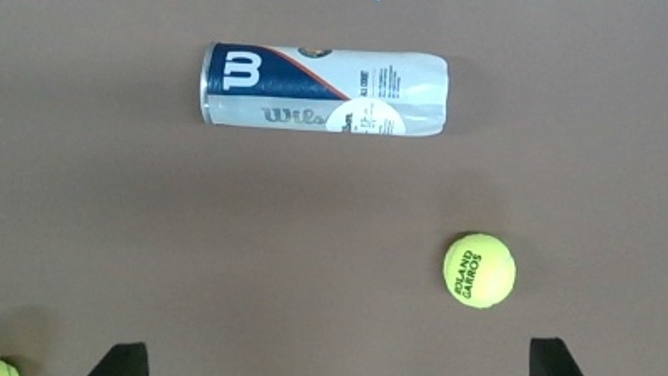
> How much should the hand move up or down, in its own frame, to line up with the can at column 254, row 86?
3.9 centimetres up
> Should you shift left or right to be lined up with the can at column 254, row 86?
left
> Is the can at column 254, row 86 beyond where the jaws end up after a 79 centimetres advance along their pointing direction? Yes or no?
no
